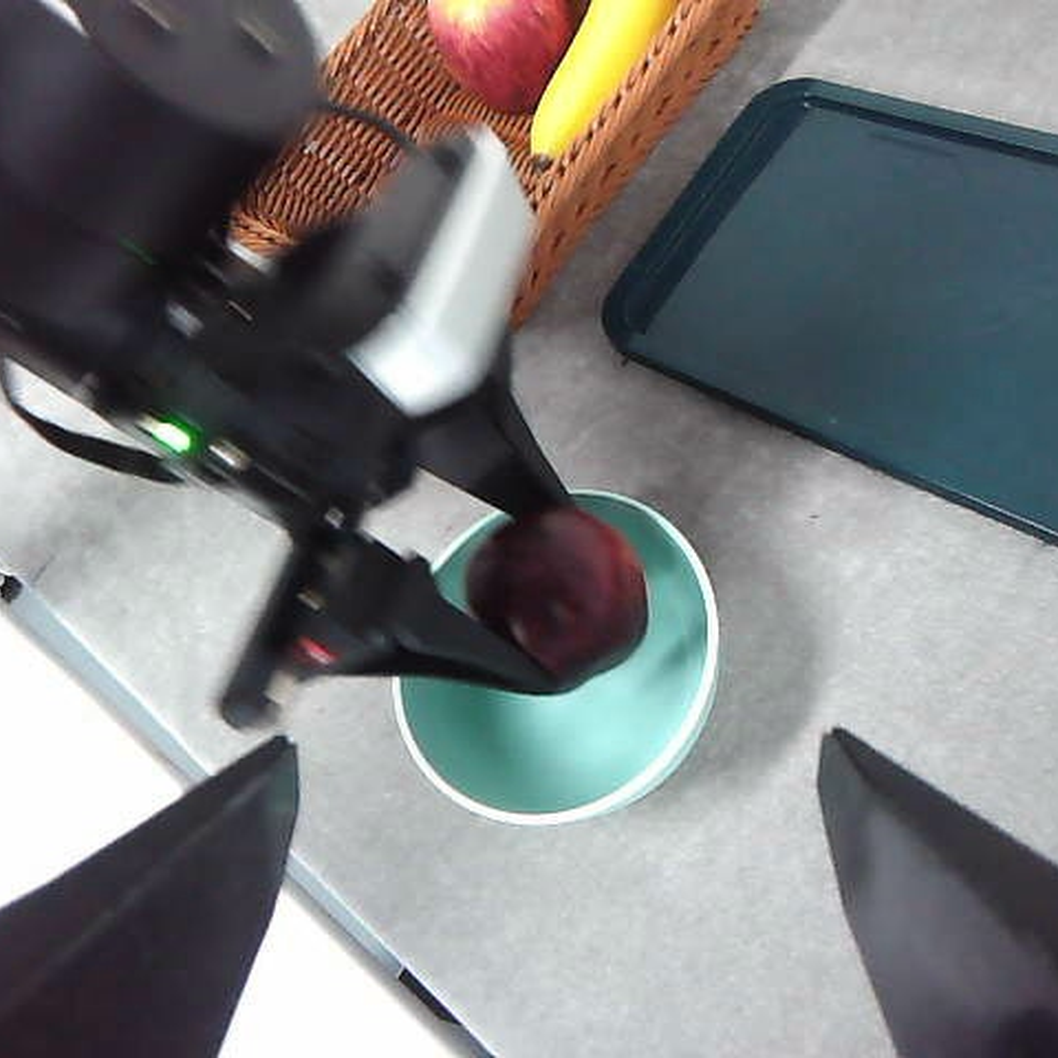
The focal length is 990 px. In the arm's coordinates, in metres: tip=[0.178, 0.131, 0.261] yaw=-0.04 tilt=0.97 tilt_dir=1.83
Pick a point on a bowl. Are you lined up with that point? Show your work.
Bowl: at (563, 739)
Where the gripper would land if it went straight down: (854, 983)
Offset right in the image ≈ -0.096 m
Offset up in the image ≈ 0.087 m
Image right, in the arm's axes = (cos(yaw), sin(yaw)) = (cos(-0.04), sin(-0.04)) = (0.999, -0.040)
Image up, in the arm's axes = (-sin(yaw), cos(yaw)) = (0.040, 0.999)
Move = offset right × image right + offset up × image up = -0.096 × (0.999, -0.040) + 0.087 × (0.040, 0.999) = (-0.092, 0.091) m
New position = tip + move = (0.178, 0.131) + (-0.092, 0.091) = (0.086, 0.222) m
Length of the move = √((-0.092)² + 0.091²) = 0.129 m
Lined up (within 0.02 m)? 0.129 ≥ 0.02, so no
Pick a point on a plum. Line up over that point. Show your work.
Plum: at (560, 591)
Where the gripper would land if it went straight down: (854, 983)
Offset right in the image ≈ -0.050 m
Offset up in the image ≈ 0.088 m
Image right, in the arm's axes = (cos(yaw), sin(yaw)) = (cos(-0.04), sin(-0.04)) = (0.999, -0.040)
Image up, in the arm's axes = (-sin(yaw), cos(yaw)) = (0.040, 0.999)
Move = offset right × image right + offset up × image up = -0.050 × (0.999, -0.040) + 0.088 × (0.040, 0.999) = (-0.046, 0.090) m
New position = tip + move = (0.178, 0.131) + (-0.046, 0.090) = (0.132, 0.221) m
Length of the move = √((-0.046)² + 0.090²) = 0.101 m
Lined up to begin with (within 0.02 m)? 0.101 ≥ 0.02, so no
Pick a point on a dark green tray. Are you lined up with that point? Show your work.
Dark green tray: at (937, 309)
Where the gripper would land if it went straight down: (854, 983)
Offset right in the image ≈ 0.069 m
Offset up in the image ≈ 0.244 m
Image right, in the arm's axes = (cos(yaw), sin(yaw)) = (cos(-0.04), sin(-0.04)) = (0.999, -0.040)
Image up, in the arm's axes = (-sin(yaw), cos(yaw)) = (0.040, 0.999)
Move = offset right × image right + offset up × image up = 0.069 × (0.999, -0.040) + 0.244 × (0.040, 0.999) = (0.079, 0.241) m
New position = tip + move = (0.178, 0.131) + (0.079, 0.241) = (0.257, 0.372) m
Length of the move = √(0.079² + 0.241²) = 0.254 m
Lined up (within 0.02 m)? 0.254 ≥ 0.02, so no
